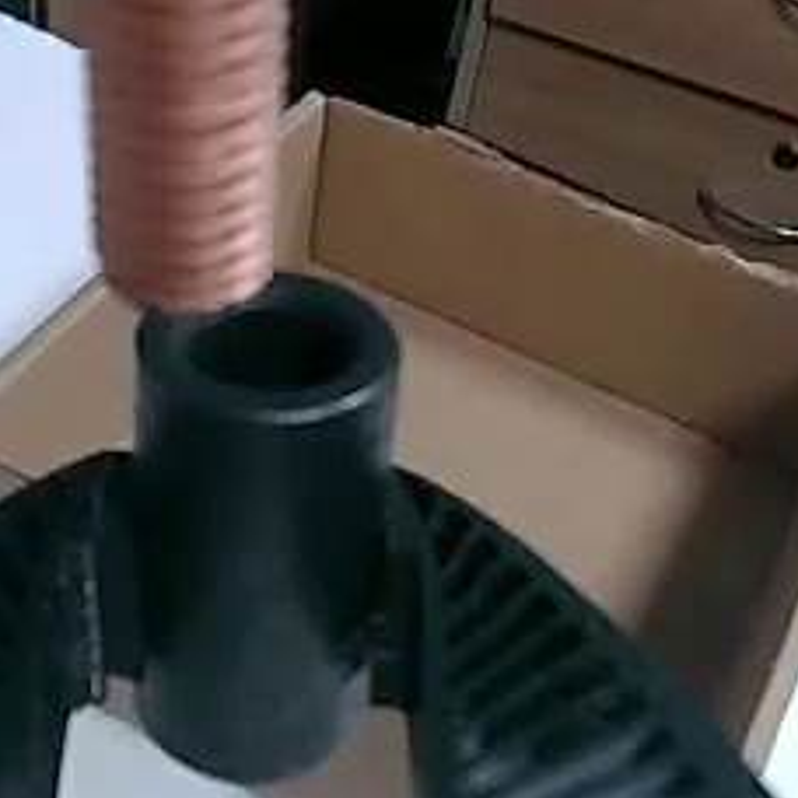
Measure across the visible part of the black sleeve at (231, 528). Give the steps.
Real span ≈ 2.0 cm
Edges: (139, 526), (391, 533)
Apparent span = √((391 − 139)² + (533 − 526)²) = 252 px
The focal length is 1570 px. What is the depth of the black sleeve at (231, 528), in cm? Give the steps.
Distance from the camera = focal length × real span / apparent span = 1570 × 2.0 / 252 = 12.5 cm
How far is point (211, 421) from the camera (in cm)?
11.3
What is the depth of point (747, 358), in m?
0.376
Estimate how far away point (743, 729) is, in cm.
25.9
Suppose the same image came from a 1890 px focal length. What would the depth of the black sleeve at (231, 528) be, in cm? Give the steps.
Distance from the camera = focal length × real span / apparent span = 1890 × 2.0 / 252 = 15.0 cm
